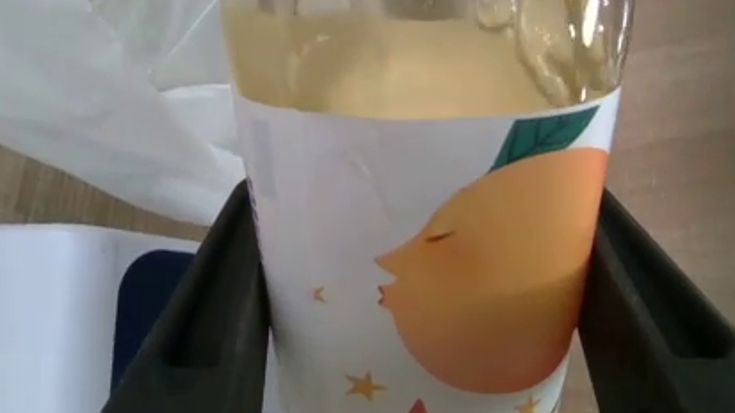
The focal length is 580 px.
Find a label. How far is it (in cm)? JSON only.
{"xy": [426, 216], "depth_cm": 7.9}
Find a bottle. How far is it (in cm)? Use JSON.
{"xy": [426, 13], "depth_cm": 7.1}
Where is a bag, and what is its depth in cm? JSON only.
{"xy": [15, 13], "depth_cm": 10.7}
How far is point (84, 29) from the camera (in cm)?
11.6
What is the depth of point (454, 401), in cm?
9.7
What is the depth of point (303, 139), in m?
0.078
